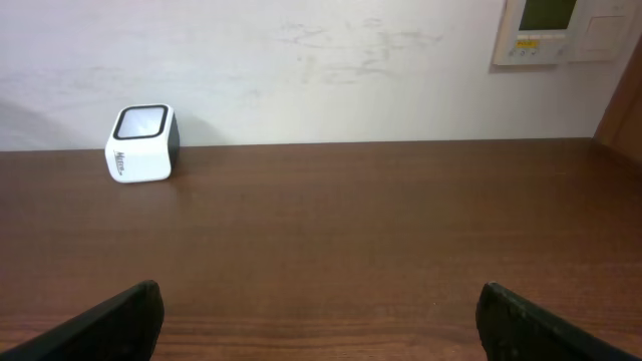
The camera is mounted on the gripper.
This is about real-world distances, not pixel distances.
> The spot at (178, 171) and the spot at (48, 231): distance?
approximately 7.4in
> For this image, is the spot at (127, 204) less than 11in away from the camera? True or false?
false
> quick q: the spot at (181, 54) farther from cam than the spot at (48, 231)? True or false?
true
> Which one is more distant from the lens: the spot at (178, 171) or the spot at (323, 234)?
the spot at (178, 171)
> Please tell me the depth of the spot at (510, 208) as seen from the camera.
approximately 17.2in
